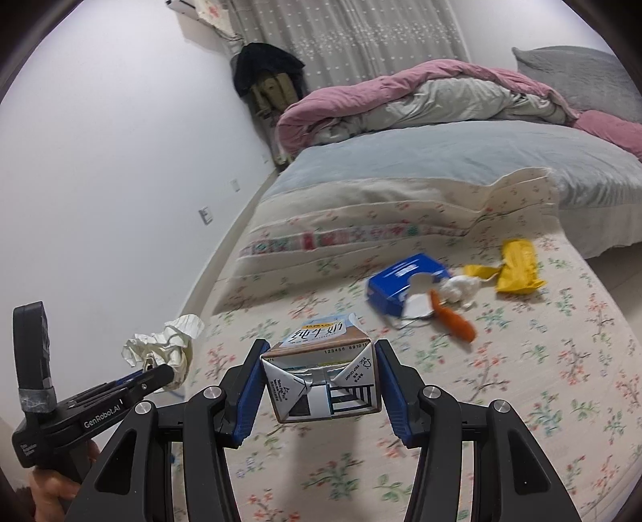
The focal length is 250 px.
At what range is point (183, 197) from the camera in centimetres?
101.0

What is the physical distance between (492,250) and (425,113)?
0.85 metres

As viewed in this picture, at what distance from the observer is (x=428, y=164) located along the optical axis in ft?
1.24

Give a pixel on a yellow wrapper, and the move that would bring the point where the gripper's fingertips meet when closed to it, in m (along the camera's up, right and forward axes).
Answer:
(518, 268), offset (0.054, 0.252, 0.117)

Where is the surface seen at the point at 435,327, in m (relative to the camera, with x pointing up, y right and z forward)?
(-0.050, 0.127, 0.254)

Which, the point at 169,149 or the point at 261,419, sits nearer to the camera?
the point at 261,419

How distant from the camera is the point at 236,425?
63mm

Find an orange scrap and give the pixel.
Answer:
[453,317]

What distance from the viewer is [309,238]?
331 millimetres

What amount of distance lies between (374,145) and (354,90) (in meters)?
0.47

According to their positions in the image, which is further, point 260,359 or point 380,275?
point 380,275

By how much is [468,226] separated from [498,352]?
18.3 cm

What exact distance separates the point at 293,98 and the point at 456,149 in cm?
214.4

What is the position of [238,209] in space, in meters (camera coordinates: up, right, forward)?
(0.490, -0.561, 1.554)

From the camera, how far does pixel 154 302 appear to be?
0.75 meters

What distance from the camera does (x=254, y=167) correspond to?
1965 mm

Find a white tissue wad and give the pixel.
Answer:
[461, 289]

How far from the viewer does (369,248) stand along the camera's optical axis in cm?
33.4

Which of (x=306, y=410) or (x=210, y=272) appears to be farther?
(x=210, y=272)

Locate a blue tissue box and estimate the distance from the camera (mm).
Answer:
[404,281], 278 mm

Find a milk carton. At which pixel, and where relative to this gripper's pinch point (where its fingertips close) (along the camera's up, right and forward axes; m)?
(322, 374), offset (0.000, -0.001, -0.035)

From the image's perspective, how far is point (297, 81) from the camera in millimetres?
1929
